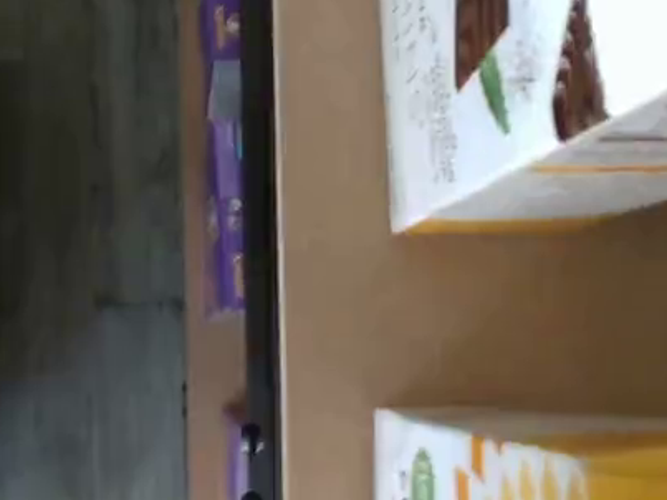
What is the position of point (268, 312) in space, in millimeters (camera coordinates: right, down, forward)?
(-19, 18, 286)

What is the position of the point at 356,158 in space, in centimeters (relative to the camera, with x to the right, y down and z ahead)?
(0.6, -2.5, 26.7)

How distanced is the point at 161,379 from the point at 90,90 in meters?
0.292

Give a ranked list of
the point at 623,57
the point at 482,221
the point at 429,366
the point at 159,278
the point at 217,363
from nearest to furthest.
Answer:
the point at 623,57 → the point at 482,221 → the point at 429,366 → the point at 217,363 → the point at 159,278

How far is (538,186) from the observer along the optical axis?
19.3 cm

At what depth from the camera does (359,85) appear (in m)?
0.270

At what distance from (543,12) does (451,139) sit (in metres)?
0.055

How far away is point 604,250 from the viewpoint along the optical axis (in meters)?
0.274

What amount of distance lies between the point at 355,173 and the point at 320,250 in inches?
0.91

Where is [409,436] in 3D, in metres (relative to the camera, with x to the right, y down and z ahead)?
(0.017, 0.041, 0.218)

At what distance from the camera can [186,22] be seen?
94.3 centimetres

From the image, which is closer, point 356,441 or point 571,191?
point 571,191

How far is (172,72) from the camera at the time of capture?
3.281 feet

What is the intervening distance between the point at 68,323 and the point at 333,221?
736 mm

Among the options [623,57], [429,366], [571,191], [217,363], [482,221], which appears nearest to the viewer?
[623,57]

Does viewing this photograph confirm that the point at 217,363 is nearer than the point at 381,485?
No

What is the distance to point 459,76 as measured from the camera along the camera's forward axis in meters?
0.200

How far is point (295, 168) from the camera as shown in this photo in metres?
0.264

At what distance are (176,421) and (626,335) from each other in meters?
0.737

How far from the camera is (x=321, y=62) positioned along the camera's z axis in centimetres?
26.9

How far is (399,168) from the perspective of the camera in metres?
0.254

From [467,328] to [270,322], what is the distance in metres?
0.057

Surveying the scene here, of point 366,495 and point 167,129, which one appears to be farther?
point 167,129
